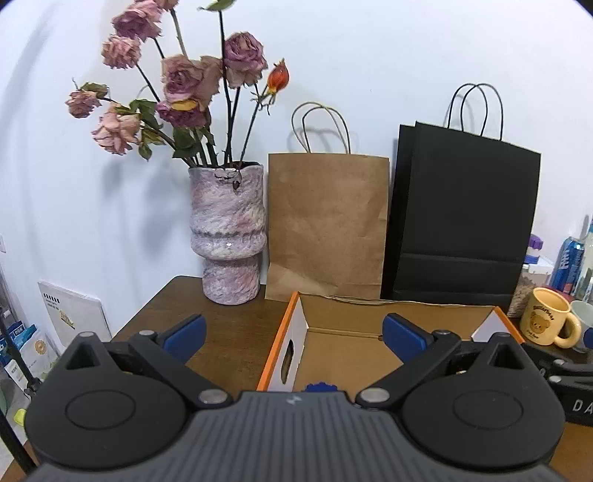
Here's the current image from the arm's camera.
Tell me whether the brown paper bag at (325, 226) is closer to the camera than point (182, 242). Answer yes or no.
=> Yes
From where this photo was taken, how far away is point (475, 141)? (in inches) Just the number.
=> 13
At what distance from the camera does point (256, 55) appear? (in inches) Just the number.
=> 10
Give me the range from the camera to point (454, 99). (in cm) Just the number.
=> 40
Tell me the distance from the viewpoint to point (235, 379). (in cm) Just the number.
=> 32
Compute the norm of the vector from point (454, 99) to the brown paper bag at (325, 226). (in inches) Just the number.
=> 14
